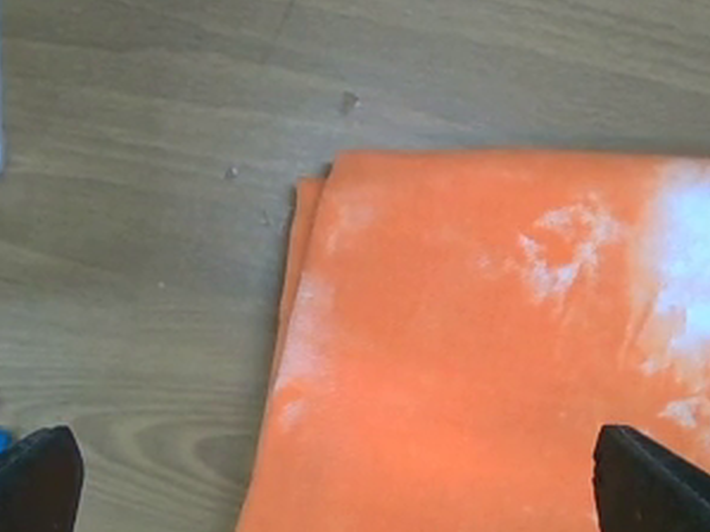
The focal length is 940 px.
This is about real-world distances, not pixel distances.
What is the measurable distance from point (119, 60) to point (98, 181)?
0.135ft

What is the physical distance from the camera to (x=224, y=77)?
32.0 cm

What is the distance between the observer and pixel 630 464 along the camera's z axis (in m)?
0.125

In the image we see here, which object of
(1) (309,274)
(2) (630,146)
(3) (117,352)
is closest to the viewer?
(1) (309,274)

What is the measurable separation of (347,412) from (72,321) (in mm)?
99

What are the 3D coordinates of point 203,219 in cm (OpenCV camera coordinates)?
(-5.1, -1.5, 31.8)

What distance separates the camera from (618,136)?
336 mm

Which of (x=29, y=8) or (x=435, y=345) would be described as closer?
(x=435, y=345)

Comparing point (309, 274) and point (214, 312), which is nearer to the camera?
point (309, 274)

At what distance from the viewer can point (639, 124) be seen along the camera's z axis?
13.28 inches

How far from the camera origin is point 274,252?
0.321 meters

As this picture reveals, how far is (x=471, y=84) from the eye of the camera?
1.083 ft

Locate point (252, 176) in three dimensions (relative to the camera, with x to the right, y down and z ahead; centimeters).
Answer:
(-3.5, -3.0, 32.0)

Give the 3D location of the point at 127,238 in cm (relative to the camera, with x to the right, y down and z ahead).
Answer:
(-7.6, -0.9, 31.5)

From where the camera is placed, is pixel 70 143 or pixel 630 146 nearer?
pixel 70 143

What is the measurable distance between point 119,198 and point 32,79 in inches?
1.89

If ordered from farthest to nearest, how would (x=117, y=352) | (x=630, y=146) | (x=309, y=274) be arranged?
(x=630, y=146) > (x=117, y=352) > (x=309, y=274)

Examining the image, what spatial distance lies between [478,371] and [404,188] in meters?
0.062

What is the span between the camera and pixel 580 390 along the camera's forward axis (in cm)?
29.8

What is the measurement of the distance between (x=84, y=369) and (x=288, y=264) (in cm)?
8.0

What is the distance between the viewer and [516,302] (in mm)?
291

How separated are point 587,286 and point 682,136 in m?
0.083

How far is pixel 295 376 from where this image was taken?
0.937 ft
